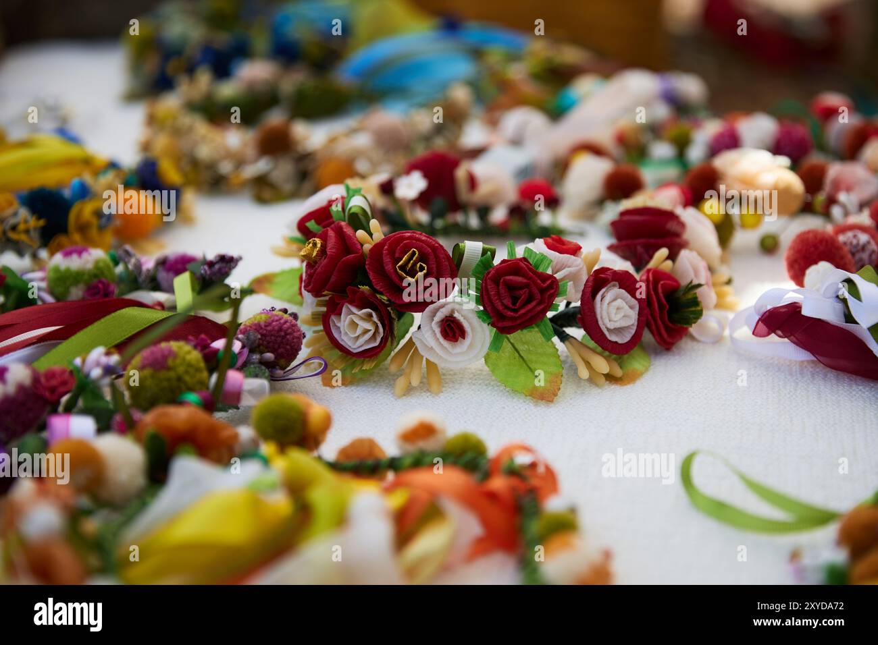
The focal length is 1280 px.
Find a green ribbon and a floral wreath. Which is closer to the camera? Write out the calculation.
Green ribbon: at (764, 492), depth ≈ 42.5 cm
Floral wreath: at (490, 302), depth ≈ 47.5 cm
Depths: 42.5 < 47.5
Closer to the camera: green ribbon
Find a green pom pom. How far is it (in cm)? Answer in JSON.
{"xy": [165, 374], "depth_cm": 44.0}
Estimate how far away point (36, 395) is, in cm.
43.6
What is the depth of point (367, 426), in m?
0.476
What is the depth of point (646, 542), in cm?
41.8
